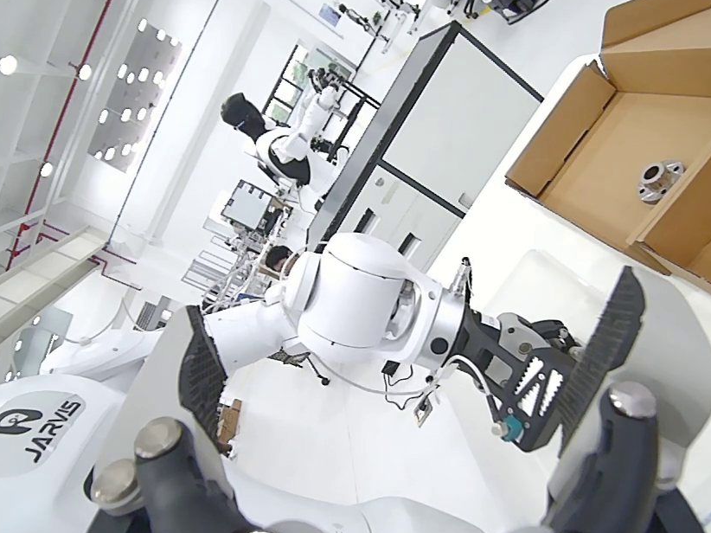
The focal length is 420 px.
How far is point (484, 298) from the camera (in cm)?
68.7
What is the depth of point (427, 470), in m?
1.738
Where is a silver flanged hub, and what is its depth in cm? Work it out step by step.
Pixel: (656, 180)
Edge pixels: (639, 198), (672, 162)
Apparent size = sqrt((672 - 639)^2 + (198 - 162)^2) = 49 px
Physical size: about 5.4 cm
Depth = focal length * physical size / apparent size = 420 * 5.4 / 49 = 46.3 cm
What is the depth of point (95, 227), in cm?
530.3
